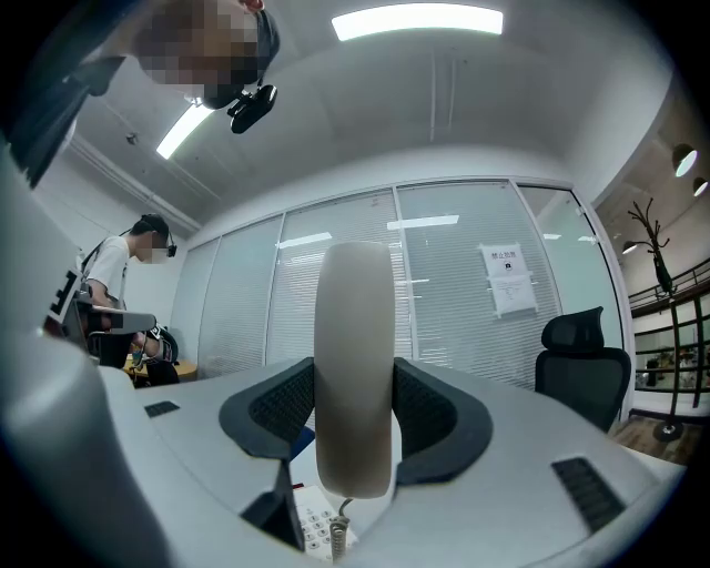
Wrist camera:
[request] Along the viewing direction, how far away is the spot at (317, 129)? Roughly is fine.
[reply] 6 ft, roughly.
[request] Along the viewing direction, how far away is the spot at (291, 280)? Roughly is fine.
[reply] 4 ft, roughly.
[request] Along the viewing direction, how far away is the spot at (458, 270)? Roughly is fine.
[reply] 3 ft, roughly.
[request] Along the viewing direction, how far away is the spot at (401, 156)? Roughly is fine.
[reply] 5 ft, roughly.
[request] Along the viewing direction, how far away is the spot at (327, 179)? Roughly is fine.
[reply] 5 ft, roughly.
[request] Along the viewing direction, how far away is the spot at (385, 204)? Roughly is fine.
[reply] 4 ft, roughly.
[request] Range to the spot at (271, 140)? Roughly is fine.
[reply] Maybe 6 ft.
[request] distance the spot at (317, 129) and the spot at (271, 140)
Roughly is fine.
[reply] Looks like 2 ft.
